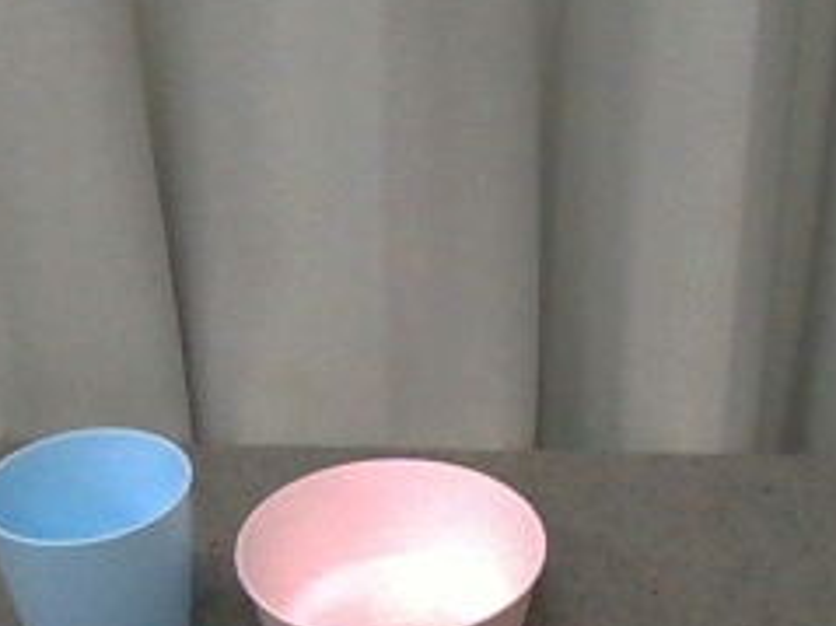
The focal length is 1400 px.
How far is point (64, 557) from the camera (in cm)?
48.1
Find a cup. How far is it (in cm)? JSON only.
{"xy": [92, 480], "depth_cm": 54.0}
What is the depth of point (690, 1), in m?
0.582
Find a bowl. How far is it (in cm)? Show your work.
Location: (386, 575)
Endpoints: (243, 585), (533, 585)
Span in the image = 533 - 243 = 290 px
True span: about 11.2 cm
Distance = focal length * true span / span in the image = 1400 * 11.2 / 290 = 54.1 cm
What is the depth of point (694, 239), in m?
0.637
